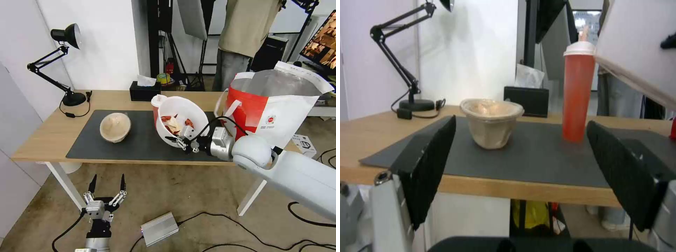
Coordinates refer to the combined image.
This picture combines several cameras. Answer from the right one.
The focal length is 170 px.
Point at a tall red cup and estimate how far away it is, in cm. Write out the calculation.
Position in the image: (578, 94)
Endpoints: (563, 83), (591, 84)
Size in pixels = √((591 - 563)² + (84 - 83)²) = 28 px
Actual size ≈ 6.9 cm
Distance = focal length · actual size / size in pixels = 170 · 6.9 / 28 = 41.9 cm
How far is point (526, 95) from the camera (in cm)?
74.4
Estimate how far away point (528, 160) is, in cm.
35.0
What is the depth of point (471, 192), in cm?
28.8
